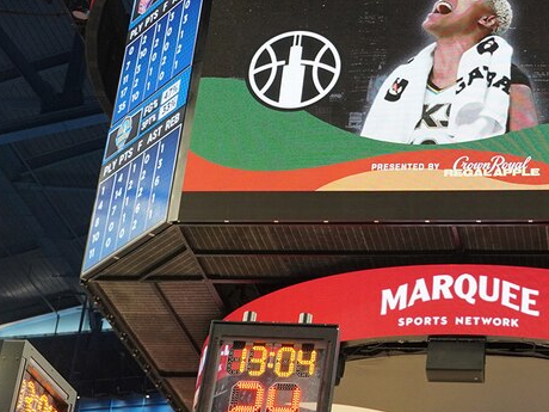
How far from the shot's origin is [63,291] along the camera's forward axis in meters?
27.7

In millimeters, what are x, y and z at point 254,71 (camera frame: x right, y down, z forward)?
(-155, -1062, 11121)

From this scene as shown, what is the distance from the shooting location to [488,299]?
10052 millimetres

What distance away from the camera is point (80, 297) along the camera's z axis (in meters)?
27.6

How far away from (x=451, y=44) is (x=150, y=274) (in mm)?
2975

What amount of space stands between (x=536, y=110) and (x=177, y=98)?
9.44 ft

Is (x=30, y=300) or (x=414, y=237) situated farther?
(x=30, y=300)

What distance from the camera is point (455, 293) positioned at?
1012 cm

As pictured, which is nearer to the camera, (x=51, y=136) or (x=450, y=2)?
(x=450, y=2)

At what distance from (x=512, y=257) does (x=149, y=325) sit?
3.37 m

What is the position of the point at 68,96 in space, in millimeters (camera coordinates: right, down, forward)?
(-2658, -1432, 18598)

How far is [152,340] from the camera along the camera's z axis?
12344mm

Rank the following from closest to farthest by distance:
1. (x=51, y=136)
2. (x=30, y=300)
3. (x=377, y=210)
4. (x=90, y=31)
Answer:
(x=377, y=210) < (x=90, y=31) < (x=51, y=136) < (x=30, y=300)

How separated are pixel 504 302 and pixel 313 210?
1539 mm

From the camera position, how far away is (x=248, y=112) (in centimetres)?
1093

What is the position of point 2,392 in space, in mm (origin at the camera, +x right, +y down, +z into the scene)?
(-1112, 764, 6022)

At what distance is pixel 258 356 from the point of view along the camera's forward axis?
7.19 metres

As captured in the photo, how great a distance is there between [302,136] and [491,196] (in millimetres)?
1564

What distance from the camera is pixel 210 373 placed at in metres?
7.14

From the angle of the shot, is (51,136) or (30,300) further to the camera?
(30,300)

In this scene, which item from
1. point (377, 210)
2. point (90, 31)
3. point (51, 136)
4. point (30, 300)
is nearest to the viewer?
point (377, 210)

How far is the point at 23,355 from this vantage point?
20.0 ft

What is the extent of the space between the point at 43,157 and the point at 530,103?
14039 mm
